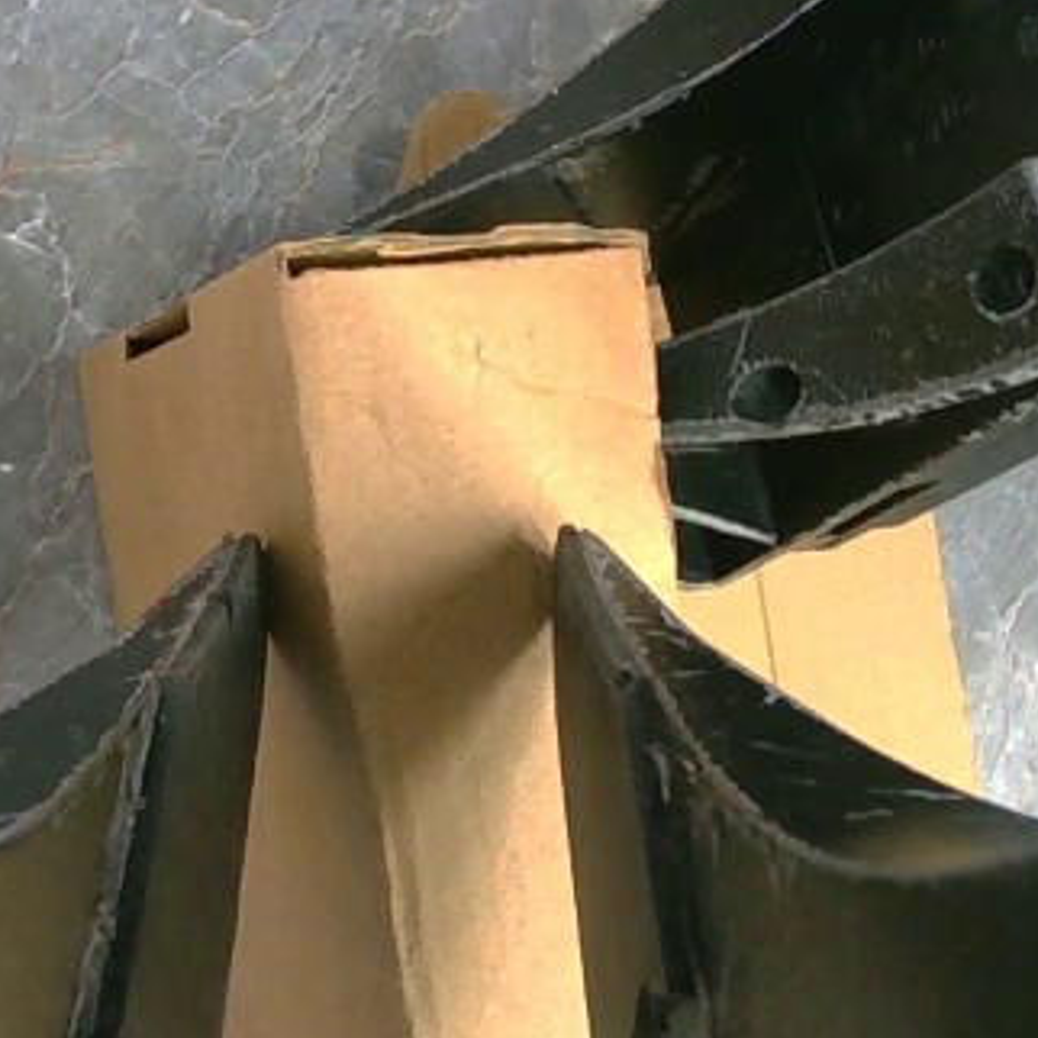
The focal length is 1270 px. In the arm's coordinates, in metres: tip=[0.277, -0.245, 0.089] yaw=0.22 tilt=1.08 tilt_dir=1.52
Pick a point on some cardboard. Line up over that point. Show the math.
Cardboard: at (391, 407)
Where the gripper would land: (403, 568)
Offset right in the picture ≈ -0.005 m
Offset up in the picture ≈ 0.018 m
Picture right, in the arm's axes = (cos(yaw), sin(yaw)) = (cos(0.22), sin(0.22)) = (0.976, 0.218)
Picture up, in the arm's axes = (-sin(yaw), cos(yaw)) = (-0.218, 0.976)
Move = offset right · picture right + offset up · picture up = -0.005 · (0.976, 0.218) + 0.018 · (-0.218, 0.976) = (-0.009, 0.016) m
Target = tip + move = (0.277, -0.245) + (-0.009, 0.016) = (0.268, -0.229) m
Distance to move = √((-0.009)² + 0.016²) = 0.018 m
Lined up already (within 0.02 m)? 0.018 < 0.02, so yes
